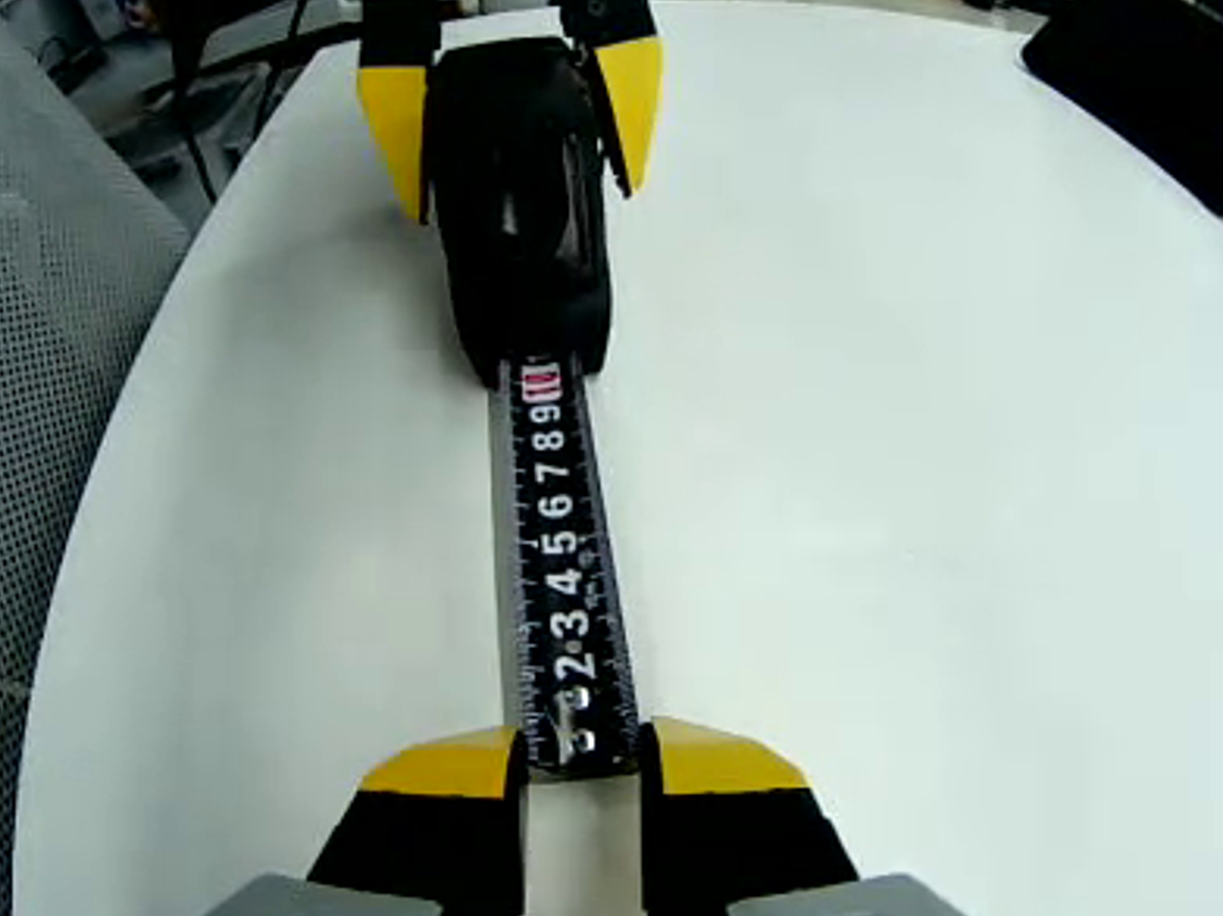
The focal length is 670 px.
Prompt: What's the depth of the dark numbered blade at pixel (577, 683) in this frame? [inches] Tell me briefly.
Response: Measured from the camera, the dark numbered blade at pixel (577, 683) is 4.9 inches away.

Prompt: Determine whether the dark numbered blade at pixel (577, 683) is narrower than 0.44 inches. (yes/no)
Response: no

